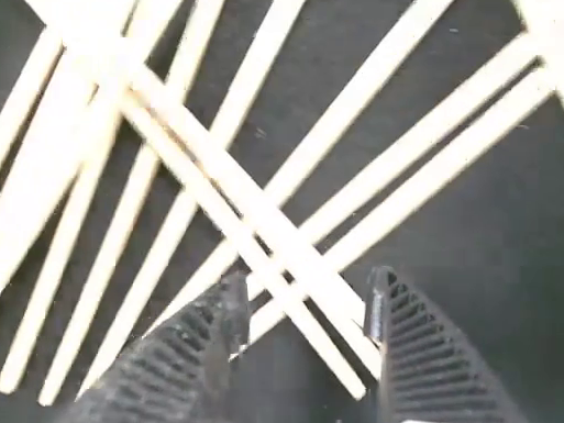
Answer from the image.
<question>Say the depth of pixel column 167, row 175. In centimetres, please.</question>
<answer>about 16.2 cm</answer>
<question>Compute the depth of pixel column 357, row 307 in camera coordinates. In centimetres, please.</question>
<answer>about 16.4 cm</answer>
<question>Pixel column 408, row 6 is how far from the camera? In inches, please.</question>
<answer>about 6.6 in</answer>
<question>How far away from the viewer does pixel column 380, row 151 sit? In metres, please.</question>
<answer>about 0.167 m</answer>
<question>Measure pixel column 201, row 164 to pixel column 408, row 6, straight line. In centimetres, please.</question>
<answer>about 8.6 cm</answer>
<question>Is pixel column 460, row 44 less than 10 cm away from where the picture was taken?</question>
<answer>no</answer>
